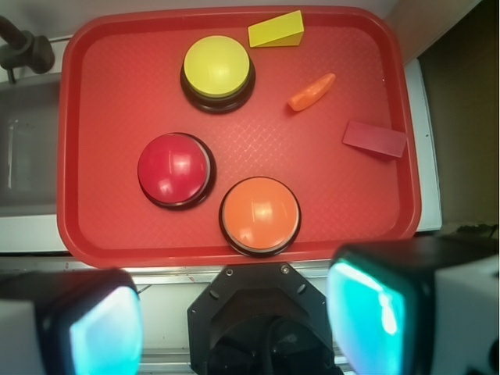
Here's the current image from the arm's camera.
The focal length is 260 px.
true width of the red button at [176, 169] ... 8 cm
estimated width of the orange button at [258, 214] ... 8 cm
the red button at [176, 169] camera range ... 26 cm
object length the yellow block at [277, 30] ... 7 cm
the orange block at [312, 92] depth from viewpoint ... 29 cm
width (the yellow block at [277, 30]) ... 3 cm
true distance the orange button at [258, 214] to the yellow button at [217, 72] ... 16 cm
